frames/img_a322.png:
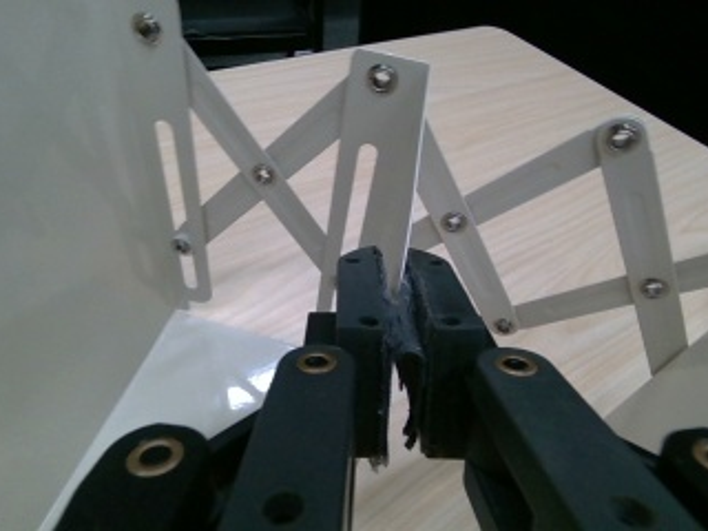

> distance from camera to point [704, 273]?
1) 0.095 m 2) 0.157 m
2
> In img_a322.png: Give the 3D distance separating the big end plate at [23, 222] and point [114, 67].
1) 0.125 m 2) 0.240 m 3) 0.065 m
3
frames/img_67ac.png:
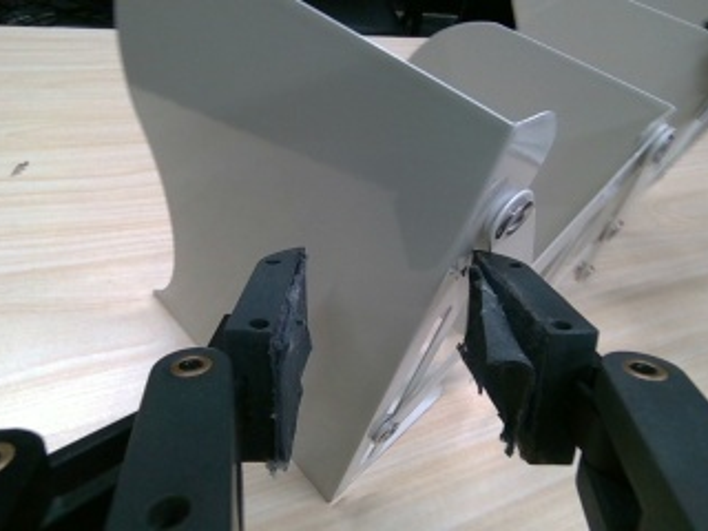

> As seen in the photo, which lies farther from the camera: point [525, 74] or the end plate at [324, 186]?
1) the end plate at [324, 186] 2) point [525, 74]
2
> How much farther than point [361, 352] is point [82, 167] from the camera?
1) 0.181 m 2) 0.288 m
1
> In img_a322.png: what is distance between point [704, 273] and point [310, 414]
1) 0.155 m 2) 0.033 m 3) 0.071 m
1
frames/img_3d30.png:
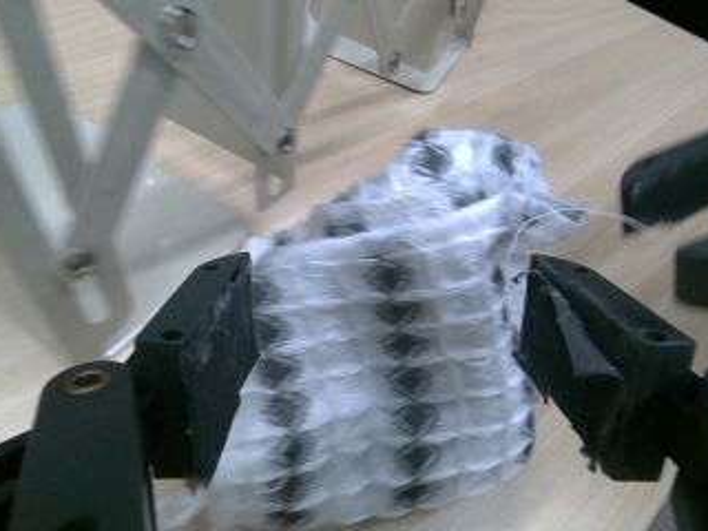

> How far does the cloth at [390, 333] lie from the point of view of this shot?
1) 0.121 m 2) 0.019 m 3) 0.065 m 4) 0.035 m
1
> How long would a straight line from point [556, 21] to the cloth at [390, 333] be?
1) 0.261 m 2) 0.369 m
2
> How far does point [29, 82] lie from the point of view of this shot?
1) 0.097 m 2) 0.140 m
1
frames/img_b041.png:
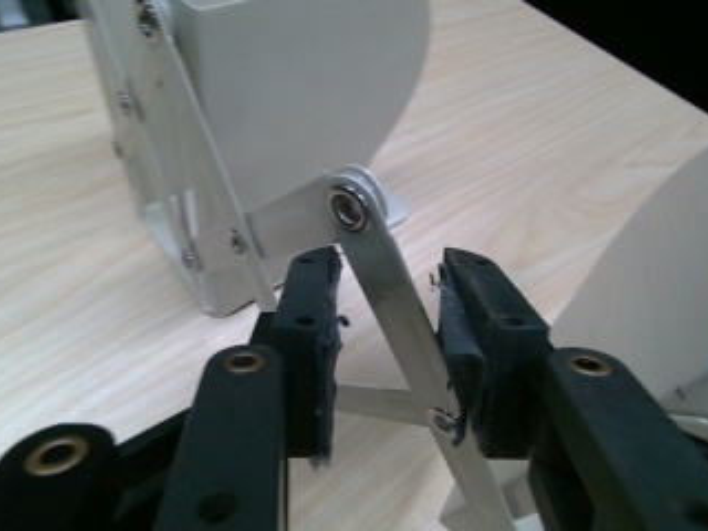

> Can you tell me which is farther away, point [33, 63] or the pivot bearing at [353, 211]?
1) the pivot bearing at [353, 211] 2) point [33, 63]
2
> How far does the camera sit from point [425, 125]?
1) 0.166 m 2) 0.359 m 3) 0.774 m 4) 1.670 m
2
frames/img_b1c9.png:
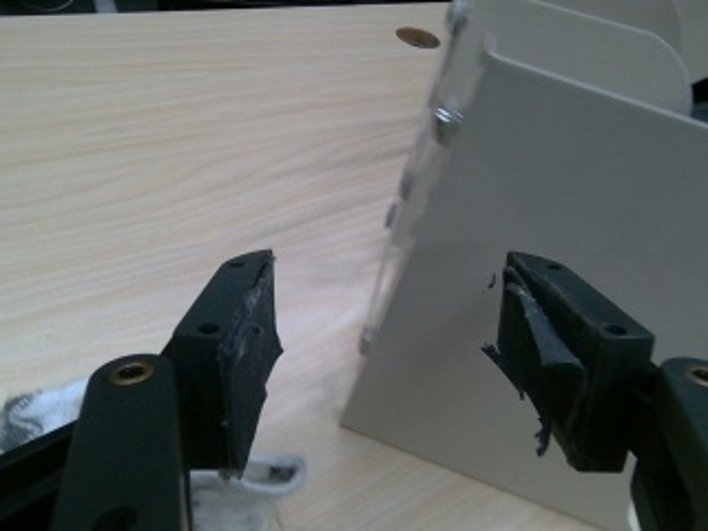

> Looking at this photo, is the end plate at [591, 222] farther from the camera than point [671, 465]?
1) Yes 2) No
1
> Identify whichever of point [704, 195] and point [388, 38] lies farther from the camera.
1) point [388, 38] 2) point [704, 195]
1
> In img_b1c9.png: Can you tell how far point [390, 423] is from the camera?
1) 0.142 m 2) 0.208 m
2
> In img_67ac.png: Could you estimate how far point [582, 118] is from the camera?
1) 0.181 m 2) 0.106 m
1
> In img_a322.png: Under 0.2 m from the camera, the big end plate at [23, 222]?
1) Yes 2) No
1
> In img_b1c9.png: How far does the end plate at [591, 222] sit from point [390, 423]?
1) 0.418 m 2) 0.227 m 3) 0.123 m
3
